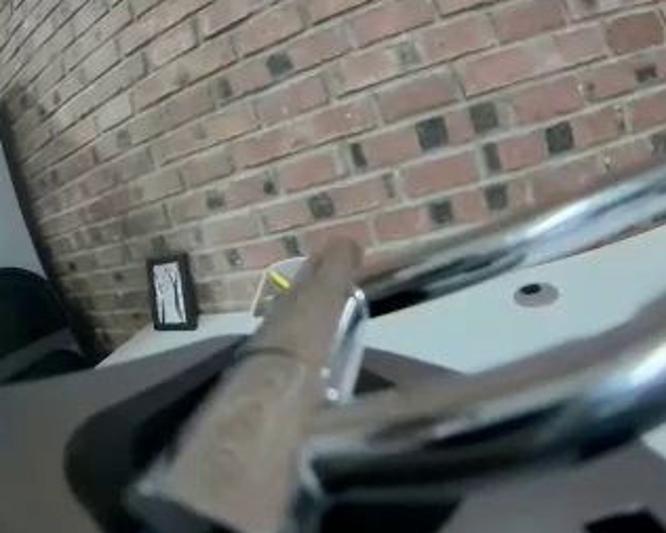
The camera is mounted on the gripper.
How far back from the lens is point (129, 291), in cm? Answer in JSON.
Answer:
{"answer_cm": 68.3}
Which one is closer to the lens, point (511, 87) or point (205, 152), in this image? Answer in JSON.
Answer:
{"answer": "point (511, 87)"}
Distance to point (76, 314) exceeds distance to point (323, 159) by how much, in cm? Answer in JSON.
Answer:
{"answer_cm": 32.8}
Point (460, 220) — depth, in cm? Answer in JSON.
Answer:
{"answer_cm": 47.2}
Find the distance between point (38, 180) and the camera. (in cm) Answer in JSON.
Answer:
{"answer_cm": 60.9}
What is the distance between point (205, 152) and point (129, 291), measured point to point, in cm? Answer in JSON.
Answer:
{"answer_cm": 42.4}
